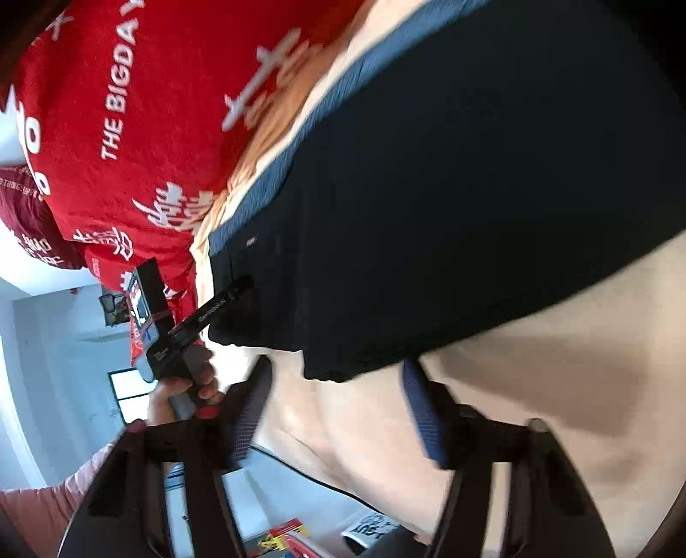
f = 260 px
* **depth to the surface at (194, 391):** 30.6 centimeters
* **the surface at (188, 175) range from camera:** 34.7 centimeters
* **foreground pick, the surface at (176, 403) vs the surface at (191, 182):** The surface at (176, 403)
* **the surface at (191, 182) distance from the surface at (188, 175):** 2.1 centimeters
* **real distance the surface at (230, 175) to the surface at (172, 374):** 32.1 centimeters
